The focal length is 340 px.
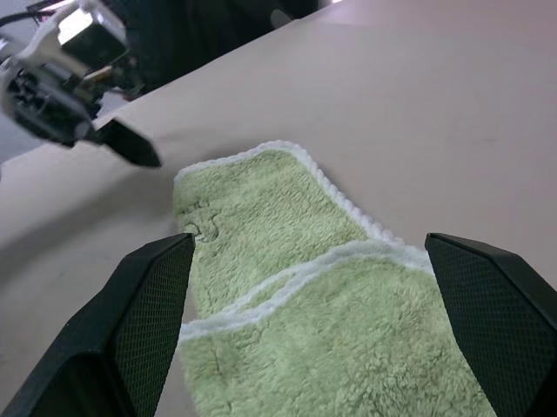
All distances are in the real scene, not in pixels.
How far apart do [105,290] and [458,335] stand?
84 mm

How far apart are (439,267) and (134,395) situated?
3.19 inches

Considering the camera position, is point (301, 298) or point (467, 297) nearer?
point (467, 297)

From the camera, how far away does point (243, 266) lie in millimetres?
202

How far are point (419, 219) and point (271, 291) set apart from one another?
0.304 feet

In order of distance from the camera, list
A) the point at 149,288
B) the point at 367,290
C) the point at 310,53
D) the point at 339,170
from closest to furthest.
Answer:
the point at 149,288, the point at 367,290, the point at 339,170, the point at 310,53

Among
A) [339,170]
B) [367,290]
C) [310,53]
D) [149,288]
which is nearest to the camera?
[149,288]

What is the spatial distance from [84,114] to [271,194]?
16.3 cm

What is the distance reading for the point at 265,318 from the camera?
0.549 feet

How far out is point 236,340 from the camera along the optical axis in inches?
6.49

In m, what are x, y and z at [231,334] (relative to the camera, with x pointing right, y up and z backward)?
(-0.021, -0.062, -0.168)

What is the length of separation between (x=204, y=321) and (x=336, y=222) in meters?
0.093

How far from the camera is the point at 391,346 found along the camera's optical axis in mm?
137

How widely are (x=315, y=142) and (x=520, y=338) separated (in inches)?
9.27

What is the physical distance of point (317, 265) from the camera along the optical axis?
0.181 m

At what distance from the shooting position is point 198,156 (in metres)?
0.326

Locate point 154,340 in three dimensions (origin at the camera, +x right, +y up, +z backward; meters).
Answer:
(-0.025, -0.027, -0.070)

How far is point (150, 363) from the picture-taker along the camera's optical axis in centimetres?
6.8

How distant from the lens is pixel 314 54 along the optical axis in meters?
0.461

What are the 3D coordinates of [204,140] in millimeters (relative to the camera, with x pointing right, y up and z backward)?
(-71, 69, -349)

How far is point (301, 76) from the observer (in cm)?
41.1

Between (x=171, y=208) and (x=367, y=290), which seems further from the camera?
(x=171, y=208)
